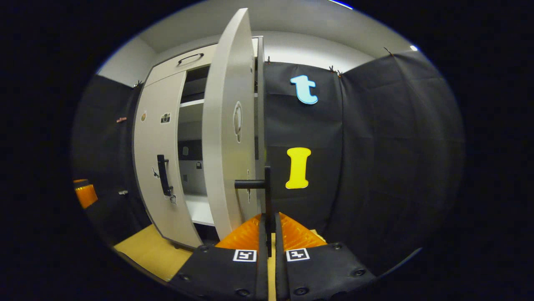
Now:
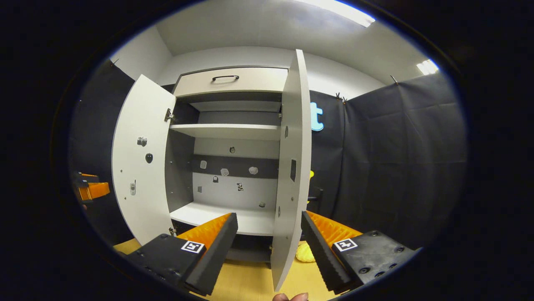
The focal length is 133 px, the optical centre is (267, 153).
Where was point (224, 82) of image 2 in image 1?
[188, 62]
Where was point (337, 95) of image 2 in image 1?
[330, 68]
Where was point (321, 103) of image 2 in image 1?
[314, 76]
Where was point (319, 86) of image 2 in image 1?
[312, 61]
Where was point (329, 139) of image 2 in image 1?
[325, 113]
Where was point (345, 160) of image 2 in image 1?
[346, 136]
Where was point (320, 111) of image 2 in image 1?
[312, 84]
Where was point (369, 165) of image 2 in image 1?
[373, 141]
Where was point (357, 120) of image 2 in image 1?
[355, 91]
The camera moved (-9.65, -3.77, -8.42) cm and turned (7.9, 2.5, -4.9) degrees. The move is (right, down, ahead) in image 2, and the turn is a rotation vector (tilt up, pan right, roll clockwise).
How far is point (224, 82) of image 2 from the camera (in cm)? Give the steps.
In image 1: (188, 62)
Lens distortion: too large to triangulate
Estimated depth ~ 42.1 cm
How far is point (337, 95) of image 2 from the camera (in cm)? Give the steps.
In image 1: (330, 68)
Lens distortion: too large to triangulate
Estimated depth ~ 106.9 cm
